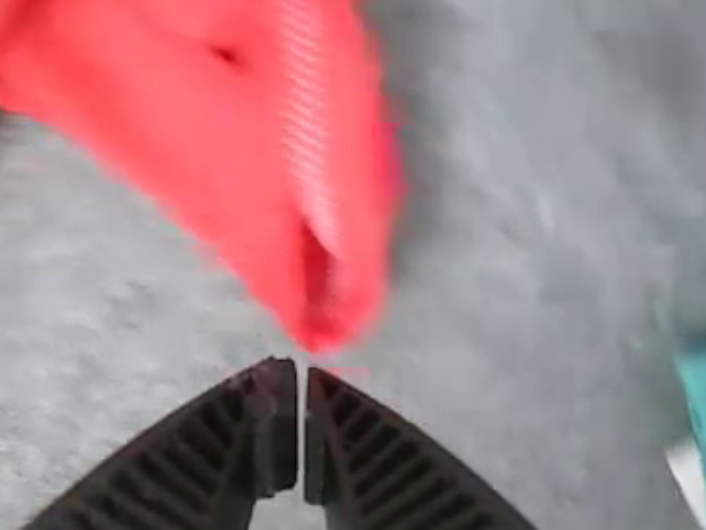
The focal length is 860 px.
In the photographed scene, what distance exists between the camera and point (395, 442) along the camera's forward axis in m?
0.114

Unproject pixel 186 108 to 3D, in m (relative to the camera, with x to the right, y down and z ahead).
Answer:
(-0.039, -0.037, 0.204)

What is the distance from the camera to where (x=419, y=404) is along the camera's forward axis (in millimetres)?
239

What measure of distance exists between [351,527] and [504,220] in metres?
0.133

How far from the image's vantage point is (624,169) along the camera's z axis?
0.214 metres

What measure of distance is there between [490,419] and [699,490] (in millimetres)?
58

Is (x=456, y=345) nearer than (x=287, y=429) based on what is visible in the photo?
No

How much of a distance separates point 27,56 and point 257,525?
0.142 meters

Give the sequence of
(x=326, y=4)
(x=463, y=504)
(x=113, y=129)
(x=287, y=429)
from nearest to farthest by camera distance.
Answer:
1. (x=463, y=504)
2. (x=287, y=429)
3. (x=326, y=4)
4. (x=113, y=129)

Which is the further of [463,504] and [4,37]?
[4,37]

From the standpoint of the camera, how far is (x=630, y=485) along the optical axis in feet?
0.817

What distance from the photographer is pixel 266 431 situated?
4.73 inches

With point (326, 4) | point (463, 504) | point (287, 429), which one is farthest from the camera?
point (326, 4)

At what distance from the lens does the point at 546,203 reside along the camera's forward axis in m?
0.218

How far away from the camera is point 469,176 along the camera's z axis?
0.705 feet

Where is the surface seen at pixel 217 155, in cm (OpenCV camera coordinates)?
(-3.2, -2.6, 20.6)

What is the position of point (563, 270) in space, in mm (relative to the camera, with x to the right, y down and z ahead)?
(55, 1, 225)

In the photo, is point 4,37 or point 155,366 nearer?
point 4,37

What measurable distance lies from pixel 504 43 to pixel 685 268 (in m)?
0.077

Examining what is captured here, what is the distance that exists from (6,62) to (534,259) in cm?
13.8

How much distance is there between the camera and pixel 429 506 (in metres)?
0.101

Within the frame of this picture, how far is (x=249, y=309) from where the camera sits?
0.747 ft

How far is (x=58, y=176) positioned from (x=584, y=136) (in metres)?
0.130
